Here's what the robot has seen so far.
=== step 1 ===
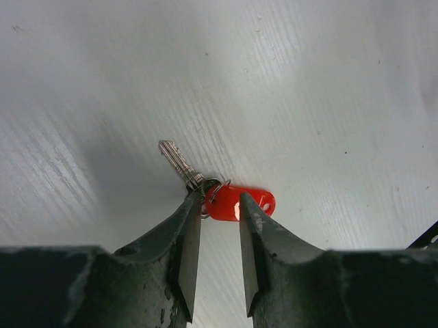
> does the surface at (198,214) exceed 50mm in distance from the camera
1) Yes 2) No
1
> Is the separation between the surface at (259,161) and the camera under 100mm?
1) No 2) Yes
1
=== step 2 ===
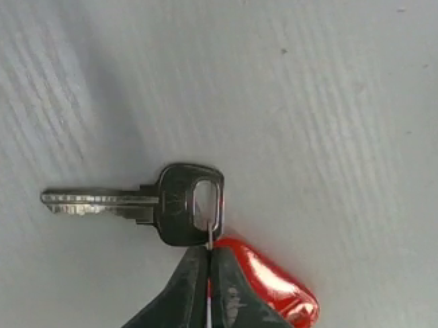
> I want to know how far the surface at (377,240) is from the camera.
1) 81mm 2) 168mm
2
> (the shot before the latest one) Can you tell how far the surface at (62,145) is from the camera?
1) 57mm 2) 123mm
2
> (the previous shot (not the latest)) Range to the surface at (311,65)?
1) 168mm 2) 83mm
1
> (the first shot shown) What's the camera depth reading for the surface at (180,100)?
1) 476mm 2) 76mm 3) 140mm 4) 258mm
3
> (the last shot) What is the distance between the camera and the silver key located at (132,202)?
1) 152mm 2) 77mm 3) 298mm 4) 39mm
1
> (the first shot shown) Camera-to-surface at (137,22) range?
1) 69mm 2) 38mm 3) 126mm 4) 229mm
3
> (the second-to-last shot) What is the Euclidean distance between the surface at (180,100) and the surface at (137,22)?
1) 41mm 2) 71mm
1
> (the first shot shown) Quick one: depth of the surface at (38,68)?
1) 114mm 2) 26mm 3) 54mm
1
